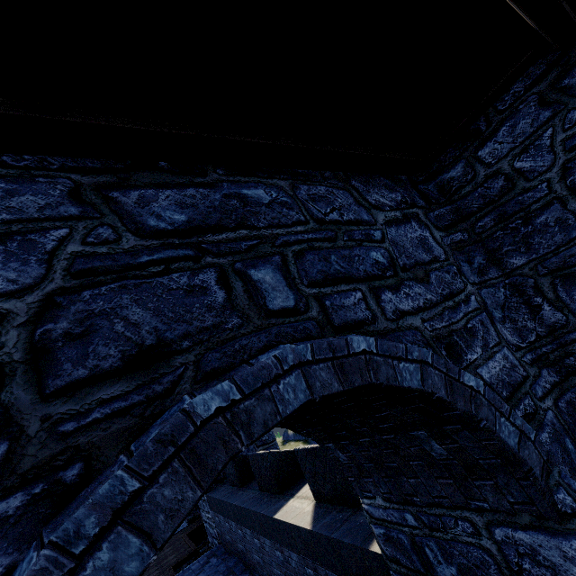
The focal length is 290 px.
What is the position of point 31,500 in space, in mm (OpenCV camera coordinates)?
(-837, 694, 938)

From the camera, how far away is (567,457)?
2229mm

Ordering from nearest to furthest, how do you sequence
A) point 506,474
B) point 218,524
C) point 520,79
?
point 506,474
point 520,79
point 218,524

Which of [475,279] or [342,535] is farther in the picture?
[342,535]

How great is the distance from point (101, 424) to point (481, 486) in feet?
8.53

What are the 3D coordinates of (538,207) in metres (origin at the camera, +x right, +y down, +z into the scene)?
(2.48, -0.80, 2.85)

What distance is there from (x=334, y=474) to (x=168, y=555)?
13612mm

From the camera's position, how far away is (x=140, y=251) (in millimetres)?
1521

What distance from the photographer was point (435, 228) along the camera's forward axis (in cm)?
314

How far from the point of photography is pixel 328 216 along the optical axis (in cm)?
240

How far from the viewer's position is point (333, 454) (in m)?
3.42

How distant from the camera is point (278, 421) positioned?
131 centimetres

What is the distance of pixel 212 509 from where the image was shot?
33.6 feet

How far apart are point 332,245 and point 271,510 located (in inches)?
254

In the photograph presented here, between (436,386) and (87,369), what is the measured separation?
192cm

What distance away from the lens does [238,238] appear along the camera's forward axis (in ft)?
6.09

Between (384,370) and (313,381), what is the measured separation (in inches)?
20.0

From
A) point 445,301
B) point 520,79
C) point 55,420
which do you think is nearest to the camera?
point 55,420

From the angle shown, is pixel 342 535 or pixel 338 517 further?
pixel 338 517

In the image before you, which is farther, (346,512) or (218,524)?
(218,524)

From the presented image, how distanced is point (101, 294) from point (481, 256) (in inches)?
137

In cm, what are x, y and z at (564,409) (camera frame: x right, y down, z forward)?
(243, 107, 253)

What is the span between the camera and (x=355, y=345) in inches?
67.8
